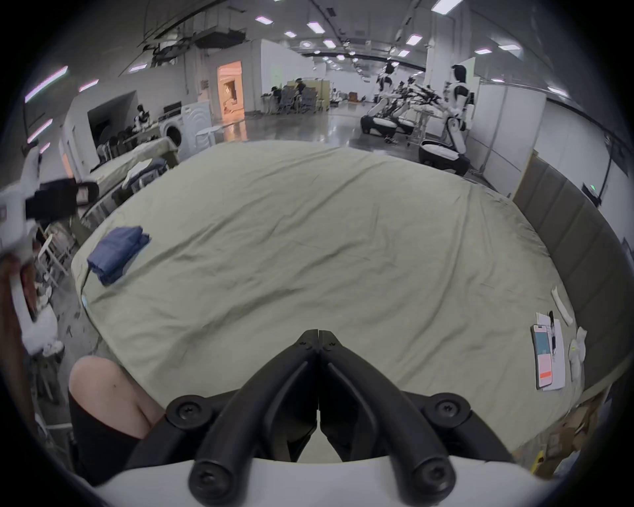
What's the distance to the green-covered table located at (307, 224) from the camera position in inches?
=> It's roughly 16.9 in from the lens.
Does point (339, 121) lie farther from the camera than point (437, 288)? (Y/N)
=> Y
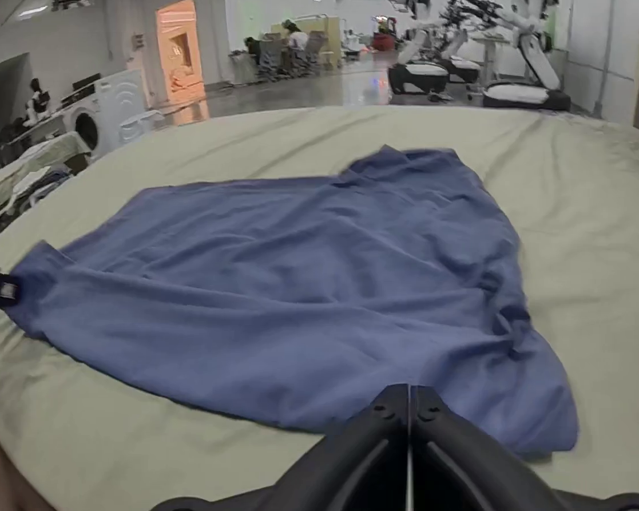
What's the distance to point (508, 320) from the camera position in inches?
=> It's roughly 8.8 in from the lens.
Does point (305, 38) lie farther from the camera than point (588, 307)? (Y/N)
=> Y
